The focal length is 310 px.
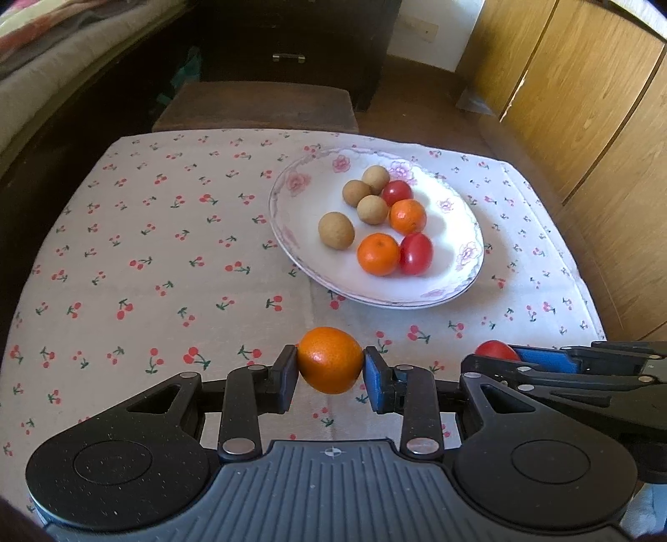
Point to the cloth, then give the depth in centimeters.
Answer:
(167, 250), 22.6 centimeters

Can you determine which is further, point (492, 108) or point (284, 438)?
point (492, 108)

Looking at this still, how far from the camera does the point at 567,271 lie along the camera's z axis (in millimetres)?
293

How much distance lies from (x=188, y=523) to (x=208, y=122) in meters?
0.41

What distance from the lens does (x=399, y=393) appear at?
9.9 cm

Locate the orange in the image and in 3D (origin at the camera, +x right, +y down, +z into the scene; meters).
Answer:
(330,365), at (-0.001, 0.037, 0.136)

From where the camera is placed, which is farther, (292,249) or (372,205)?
(372,205)

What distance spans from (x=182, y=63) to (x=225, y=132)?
511mm

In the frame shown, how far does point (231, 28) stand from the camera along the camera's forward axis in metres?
0.60

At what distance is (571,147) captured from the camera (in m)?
0.60

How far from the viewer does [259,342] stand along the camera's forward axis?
0.20 m

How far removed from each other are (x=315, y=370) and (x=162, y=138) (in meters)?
0.34

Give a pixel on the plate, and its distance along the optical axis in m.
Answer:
(467, 267), 0.236 m

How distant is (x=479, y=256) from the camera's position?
238mm

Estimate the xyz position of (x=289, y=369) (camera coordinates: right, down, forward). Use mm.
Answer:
(-17, 35, 120)

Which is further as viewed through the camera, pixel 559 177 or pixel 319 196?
pixel 559 177

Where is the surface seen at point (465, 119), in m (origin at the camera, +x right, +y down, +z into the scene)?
(0.540, -0.664, 1.066)

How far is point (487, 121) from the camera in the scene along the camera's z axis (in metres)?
0.95

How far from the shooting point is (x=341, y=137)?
1.156 ft

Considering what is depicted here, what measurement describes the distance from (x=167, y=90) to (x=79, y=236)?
1.804 feet
